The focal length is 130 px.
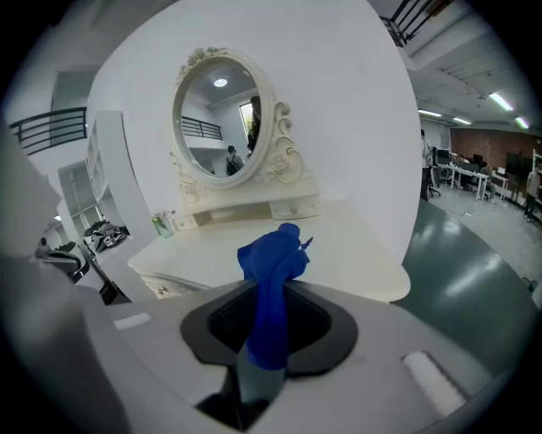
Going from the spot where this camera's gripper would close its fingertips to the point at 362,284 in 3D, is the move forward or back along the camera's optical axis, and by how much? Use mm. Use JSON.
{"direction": "forward", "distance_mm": 68}

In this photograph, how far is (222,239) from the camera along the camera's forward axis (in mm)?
426

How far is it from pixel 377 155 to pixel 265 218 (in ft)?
1.683

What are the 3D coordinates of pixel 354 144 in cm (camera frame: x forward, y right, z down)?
(38.8, 31.2, -26.8)

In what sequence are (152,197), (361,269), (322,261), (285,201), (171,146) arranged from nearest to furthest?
(361,269) < (322,261) < (285,201) < (171,146) < (152,197)

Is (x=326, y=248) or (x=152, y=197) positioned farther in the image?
(x=152, y=197)

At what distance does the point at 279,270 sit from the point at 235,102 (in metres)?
0.650

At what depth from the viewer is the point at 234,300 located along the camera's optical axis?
7.0 centimetres

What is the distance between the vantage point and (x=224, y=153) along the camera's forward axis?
53.5 cm

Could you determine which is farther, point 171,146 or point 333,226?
point 171,146

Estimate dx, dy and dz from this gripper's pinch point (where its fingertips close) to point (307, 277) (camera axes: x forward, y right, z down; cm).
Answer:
(11.3, 7.6, 6.1)

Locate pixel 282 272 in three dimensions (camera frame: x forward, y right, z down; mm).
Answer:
(100, 10, 46)

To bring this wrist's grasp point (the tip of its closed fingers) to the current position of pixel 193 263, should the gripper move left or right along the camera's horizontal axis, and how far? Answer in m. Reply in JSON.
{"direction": "left", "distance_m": 0.219}

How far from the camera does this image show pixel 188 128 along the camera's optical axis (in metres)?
0.503

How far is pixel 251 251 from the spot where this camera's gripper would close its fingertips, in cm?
2.5

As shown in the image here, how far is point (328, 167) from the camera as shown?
44.4cm

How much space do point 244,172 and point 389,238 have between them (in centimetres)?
77.3

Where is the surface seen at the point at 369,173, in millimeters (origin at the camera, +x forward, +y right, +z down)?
(419, 394, -172)

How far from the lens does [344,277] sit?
0.198 meters

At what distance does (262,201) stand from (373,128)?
0.511 m

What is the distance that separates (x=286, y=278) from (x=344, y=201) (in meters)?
0.482

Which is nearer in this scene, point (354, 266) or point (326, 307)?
point (326, 307)

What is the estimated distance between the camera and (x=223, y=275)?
0.881ft

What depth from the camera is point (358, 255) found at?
23.1 centimetres

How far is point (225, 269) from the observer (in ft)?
0.940

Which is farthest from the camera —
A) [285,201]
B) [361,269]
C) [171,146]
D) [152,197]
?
[152,197]

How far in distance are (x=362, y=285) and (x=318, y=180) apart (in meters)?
0.397
